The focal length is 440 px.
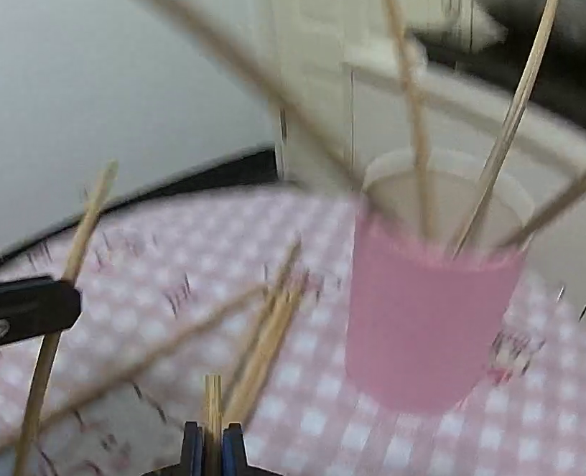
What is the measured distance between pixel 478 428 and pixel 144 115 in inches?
60.77

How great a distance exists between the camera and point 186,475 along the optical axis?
0.085 meters

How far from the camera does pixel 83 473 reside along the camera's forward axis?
0.191 m

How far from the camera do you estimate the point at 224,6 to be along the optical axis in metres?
1.465

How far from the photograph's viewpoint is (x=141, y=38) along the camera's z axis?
53.77 inches

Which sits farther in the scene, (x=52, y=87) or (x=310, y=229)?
(x=52, y=87)

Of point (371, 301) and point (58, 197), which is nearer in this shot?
point (371, 301)

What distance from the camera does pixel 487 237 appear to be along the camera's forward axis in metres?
0.201

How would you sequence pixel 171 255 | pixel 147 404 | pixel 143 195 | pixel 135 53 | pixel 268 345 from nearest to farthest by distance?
1. pixel 147 404
2. pixel 268 345
3. pixel 171 255
4. pixel 135 53
5. pixel 143 195

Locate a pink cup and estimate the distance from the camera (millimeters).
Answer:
(429, 326), 178 millimeters

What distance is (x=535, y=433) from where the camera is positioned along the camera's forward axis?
20.5 centimetres

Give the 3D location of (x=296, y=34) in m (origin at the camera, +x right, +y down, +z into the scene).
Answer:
(0.041, -0.701, 1.418)

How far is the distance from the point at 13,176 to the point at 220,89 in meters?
0.825

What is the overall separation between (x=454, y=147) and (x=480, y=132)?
0.143 feet

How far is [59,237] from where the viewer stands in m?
1.529

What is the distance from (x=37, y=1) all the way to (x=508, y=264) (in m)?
1.494

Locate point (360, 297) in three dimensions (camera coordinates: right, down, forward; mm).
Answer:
(31, 27, 204)

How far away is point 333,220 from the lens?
14.38 inches
